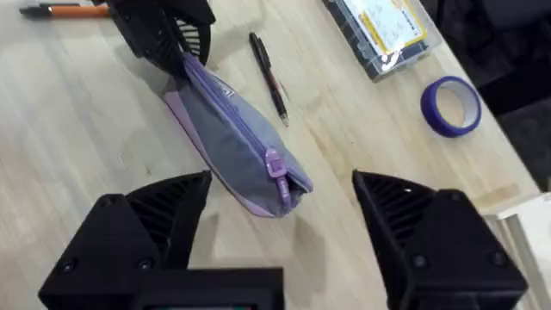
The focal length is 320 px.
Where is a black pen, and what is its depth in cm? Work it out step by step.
Position in the image: (269, 76)
Edges: (253, 32), (287, 125)
Apparent span = sqrt((287 - 253)**2 + (125 - 32)**2) = 99 px
Actual span ~ 14.2 cm
Depth = focal length * actual span / apparent span = 320 * 14.2 / 99 = 45.9 cm
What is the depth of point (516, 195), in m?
0.512
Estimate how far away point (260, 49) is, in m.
0.447
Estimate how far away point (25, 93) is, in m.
0.368
